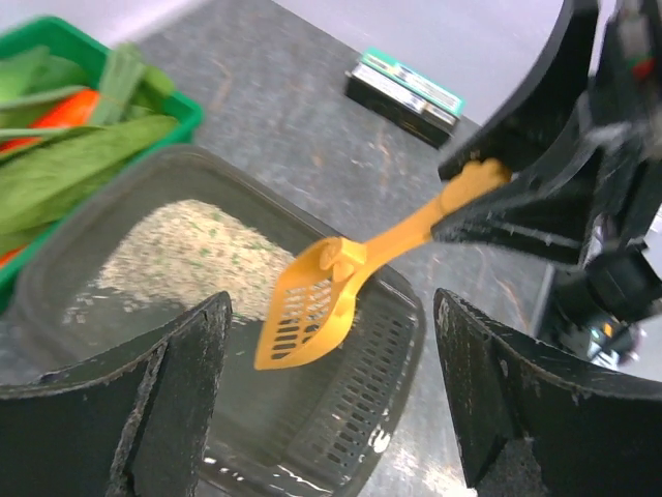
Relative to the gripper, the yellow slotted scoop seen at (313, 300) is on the left.
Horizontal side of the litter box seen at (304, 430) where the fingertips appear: right
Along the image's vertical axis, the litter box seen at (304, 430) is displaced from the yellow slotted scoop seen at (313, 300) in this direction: down.
